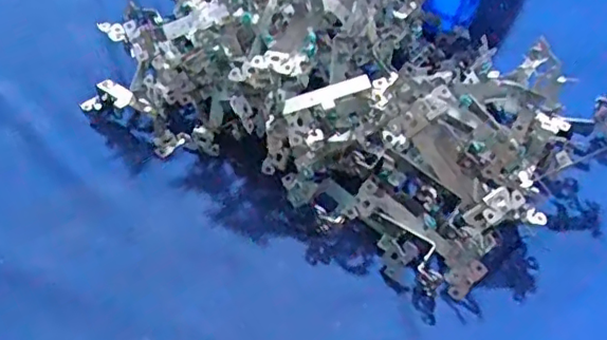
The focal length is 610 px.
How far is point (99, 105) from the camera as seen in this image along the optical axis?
0.552 metres

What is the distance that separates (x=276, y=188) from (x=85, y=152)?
6.45 inches

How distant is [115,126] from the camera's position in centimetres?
53.5

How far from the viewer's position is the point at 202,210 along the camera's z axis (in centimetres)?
47.9

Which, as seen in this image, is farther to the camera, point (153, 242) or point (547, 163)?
point (547, 163)

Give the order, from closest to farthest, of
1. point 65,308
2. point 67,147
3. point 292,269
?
point 65,308
point 292,269
point 67,147

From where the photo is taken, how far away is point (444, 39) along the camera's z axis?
633mm

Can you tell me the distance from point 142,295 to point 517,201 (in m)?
0.276

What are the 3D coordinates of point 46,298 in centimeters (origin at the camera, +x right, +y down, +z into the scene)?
(-17.4, 8.7, 41.4)

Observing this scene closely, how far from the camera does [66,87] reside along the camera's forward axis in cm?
57.5

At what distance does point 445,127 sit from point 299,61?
0.410ft

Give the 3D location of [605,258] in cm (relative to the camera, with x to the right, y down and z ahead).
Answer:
(23.8, 7.0, 48.2)

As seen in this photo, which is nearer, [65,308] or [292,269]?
[65,308]

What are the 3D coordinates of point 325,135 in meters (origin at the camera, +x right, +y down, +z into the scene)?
(0.017, -0.027, 0.474)

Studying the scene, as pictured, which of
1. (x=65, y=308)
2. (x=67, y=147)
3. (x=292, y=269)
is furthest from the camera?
(x=67, y=147)

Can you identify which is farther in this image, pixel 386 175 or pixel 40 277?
pixel 386 175

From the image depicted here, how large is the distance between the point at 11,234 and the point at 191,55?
20.1 cm

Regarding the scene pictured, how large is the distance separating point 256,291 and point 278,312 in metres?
0.022

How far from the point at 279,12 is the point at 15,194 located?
25.5 centimetres

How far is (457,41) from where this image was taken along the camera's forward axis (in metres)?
0.626

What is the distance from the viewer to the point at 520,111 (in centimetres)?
51.5

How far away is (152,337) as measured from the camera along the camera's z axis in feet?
1.316

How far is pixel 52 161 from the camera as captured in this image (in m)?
0.498
